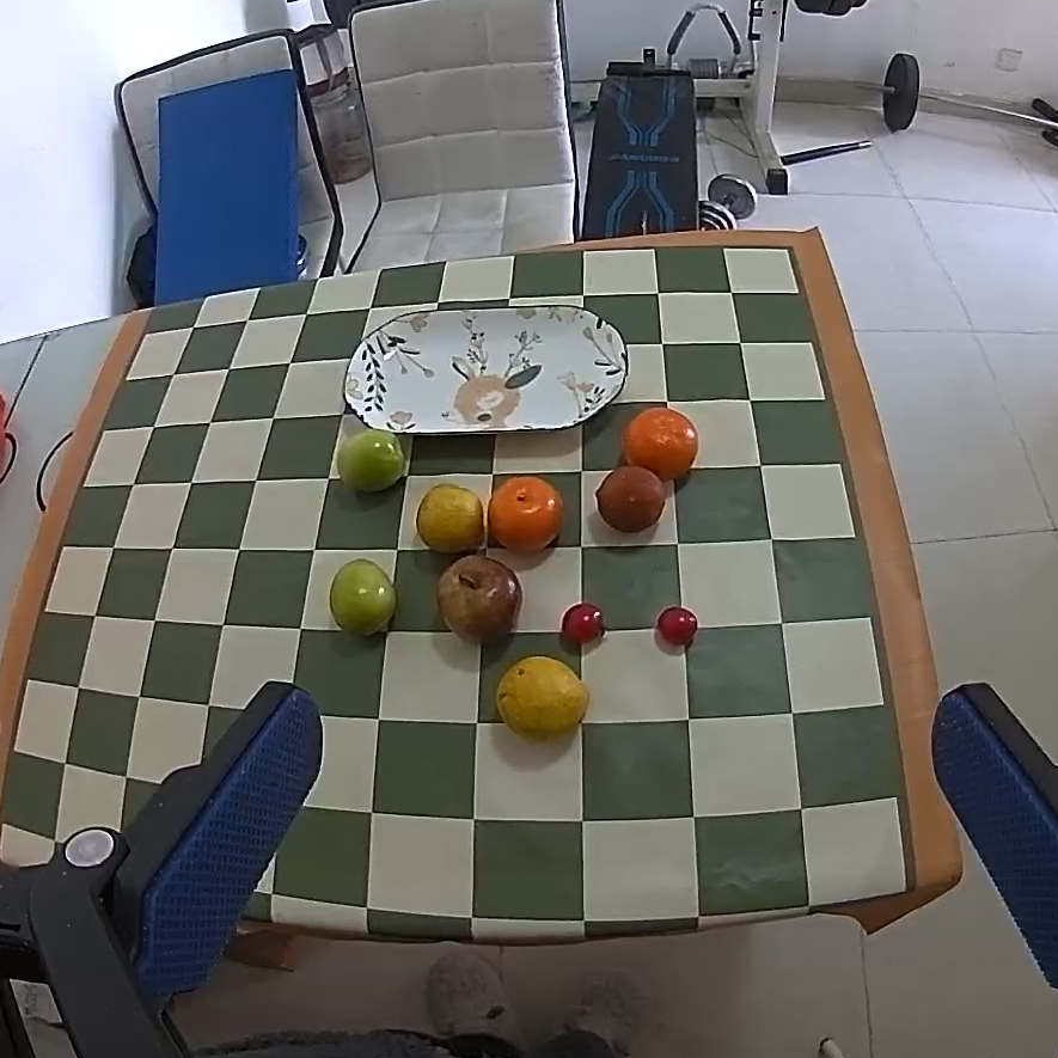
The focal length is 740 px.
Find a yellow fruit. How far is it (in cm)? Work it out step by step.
Location: (539, 697)
Endpoints: (494, 698), (589, 698)
Apparent span = 589 - 494 = 95 px
True span ≈ 6.8 cm
Depth = focal length × true span / apparent span = 740 × 6.8 / 95 = 53.0 cm
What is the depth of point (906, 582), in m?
0.596
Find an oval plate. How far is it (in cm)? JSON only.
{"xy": [489, 384], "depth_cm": 71.0}
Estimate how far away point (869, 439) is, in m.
0.678
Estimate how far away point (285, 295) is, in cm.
80.5
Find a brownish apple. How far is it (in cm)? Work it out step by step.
Location: (479, 595)
Endpoints: (479, 554), (479, 642)
Apparent span = 642 - 554 = 88 px
True span ≈ 6.8 cm
Depth = focal length × true span / apparent span = 740 × 6.8 / 88 = 57.2 cm
